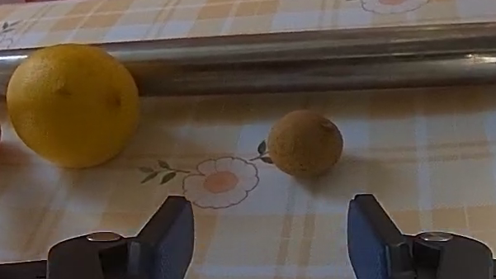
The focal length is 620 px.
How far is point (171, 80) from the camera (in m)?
0.290
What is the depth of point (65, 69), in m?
0.245
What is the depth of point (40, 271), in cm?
8.7
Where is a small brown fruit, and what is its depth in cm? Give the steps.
Location: (305, 141)
Edges: (273, 125), (338, 163)
Apparent size = √((338 − 273)² + (163 − 125)²) = 75 px
Real size ≈ 2.9 cm
Depth = focal length × real size ÷ apparent size = 620 × 2.9 ÷ 75 = 24.0 cm
